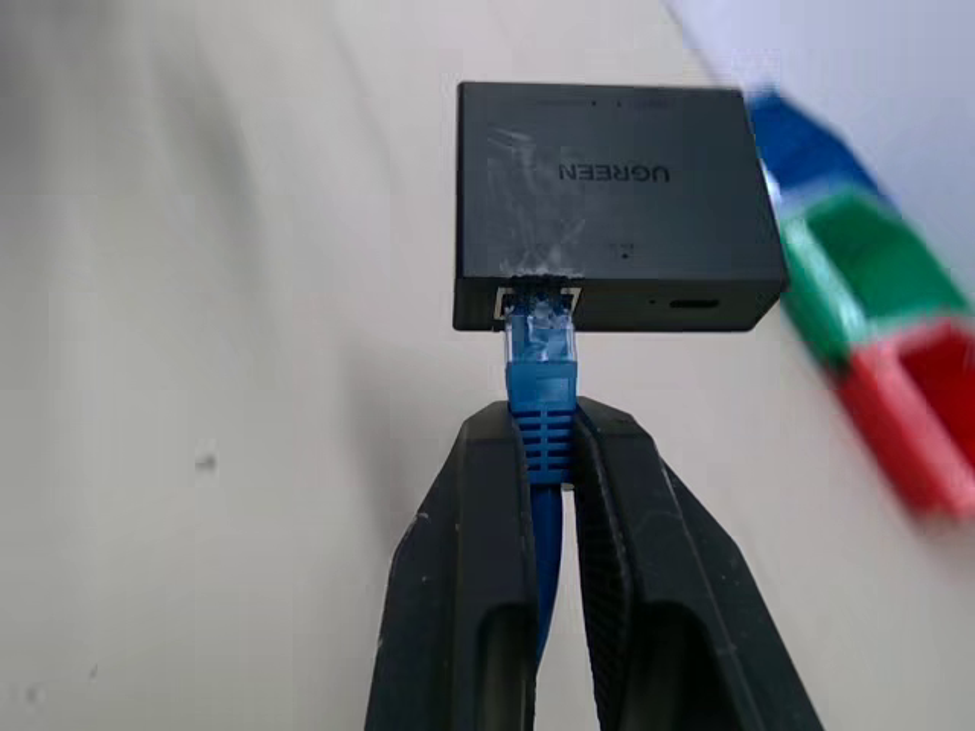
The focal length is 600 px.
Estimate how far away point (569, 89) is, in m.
0.107
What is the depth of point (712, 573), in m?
0.063
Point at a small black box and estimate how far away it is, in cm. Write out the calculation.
Pixel: (620, 197)
Endpoints: (458, 206), (772, 209)
Apparent span = √((772 − 458)² + (209 − 206)²) = 314 px
Physical span ≈ 5.1 cm
Depth = focal length × physical span ÷ apparent span = 600 × 5.1 ÷ 314 = 9.7 cm
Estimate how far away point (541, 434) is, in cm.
9.2
